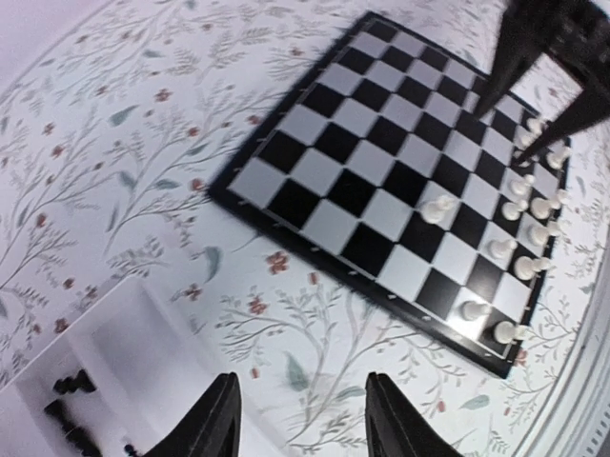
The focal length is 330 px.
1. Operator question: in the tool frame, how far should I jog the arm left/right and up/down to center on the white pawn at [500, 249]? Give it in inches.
right 6.3, down 1.2
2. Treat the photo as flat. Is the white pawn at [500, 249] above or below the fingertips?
above
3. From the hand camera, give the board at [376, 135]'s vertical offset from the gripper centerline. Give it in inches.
up 1.6
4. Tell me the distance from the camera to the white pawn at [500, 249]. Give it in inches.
9.0
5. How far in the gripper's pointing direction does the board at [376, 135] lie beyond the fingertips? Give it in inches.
8.0
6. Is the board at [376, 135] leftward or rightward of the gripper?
right
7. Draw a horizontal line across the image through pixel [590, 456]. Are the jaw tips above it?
yes
